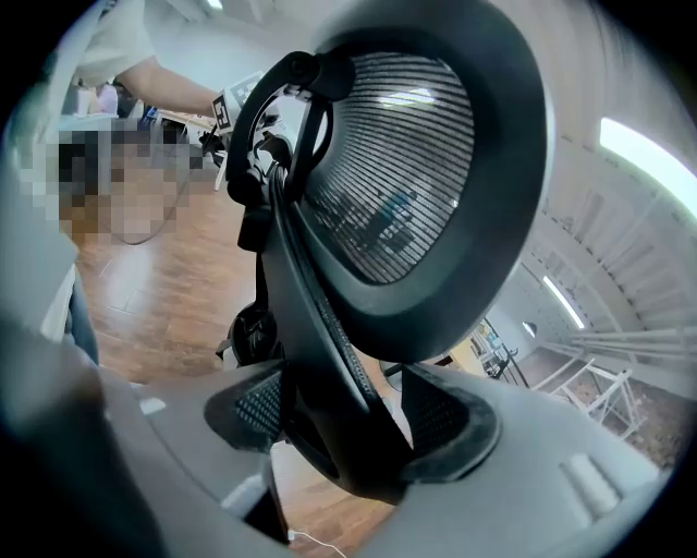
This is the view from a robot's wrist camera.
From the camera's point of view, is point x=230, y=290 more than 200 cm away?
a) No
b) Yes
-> a)
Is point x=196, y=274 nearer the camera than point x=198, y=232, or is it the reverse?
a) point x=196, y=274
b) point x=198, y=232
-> a)
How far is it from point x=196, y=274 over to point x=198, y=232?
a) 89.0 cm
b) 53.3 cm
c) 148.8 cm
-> b)
